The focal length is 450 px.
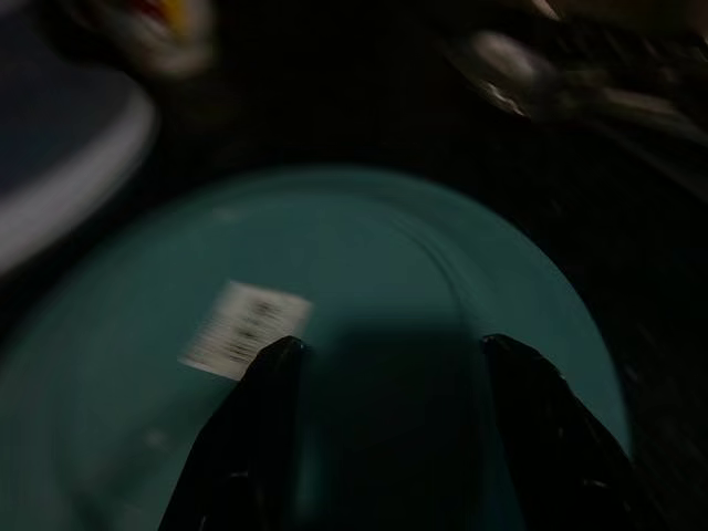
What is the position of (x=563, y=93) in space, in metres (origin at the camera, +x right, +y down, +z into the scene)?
(0.105, -0.086, 0.227)

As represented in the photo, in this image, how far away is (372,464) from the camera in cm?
10.1

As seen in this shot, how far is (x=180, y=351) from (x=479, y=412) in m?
0.084

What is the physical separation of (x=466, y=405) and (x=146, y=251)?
4.69 inches

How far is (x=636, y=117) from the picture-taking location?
0.213m

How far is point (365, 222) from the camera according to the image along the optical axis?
15.4 centimetres

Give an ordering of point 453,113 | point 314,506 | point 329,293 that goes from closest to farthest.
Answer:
1. point 314,506
2. point 329,293
3. point 453,113

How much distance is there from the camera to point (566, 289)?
0.457 feet

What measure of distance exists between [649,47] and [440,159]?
145mm

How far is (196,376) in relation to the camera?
12.3cm

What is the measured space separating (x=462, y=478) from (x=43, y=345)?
128 millimetres

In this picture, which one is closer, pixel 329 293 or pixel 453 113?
pixel 329 293

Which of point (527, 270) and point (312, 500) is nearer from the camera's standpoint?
point (312, 500)

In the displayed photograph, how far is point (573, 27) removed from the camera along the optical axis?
28.9 centimetres

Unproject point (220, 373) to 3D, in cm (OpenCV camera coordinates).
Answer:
(-3.7, 3.0, 12.2)

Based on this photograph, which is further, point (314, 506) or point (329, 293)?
point (329, 293)

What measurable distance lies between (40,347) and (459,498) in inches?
5.06

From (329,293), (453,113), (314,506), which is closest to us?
(314,506)

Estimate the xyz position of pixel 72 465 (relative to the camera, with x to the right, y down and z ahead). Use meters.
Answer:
(-0.071, 0.051, 0.112)

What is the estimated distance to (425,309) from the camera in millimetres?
130

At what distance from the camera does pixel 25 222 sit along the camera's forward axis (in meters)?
0.209

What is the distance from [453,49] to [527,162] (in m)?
0.116

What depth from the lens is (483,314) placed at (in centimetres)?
12.7
